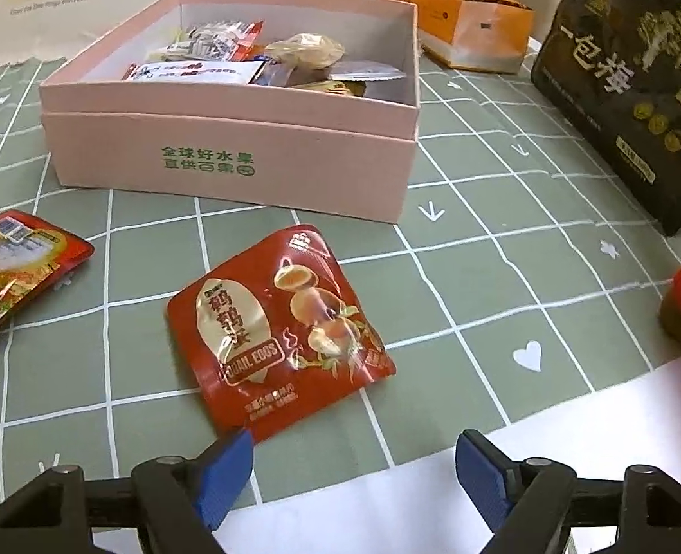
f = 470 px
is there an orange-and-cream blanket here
no

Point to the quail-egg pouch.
column 280, row 327

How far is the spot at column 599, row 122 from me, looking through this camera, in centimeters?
32.2 cm

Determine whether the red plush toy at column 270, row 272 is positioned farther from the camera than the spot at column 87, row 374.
no red plush toy visible

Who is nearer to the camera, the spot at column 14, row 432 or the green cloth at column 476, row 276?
the spot at column 14, row 432

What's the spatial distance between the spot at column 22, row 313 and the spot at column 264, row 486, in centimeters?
13.9 cm

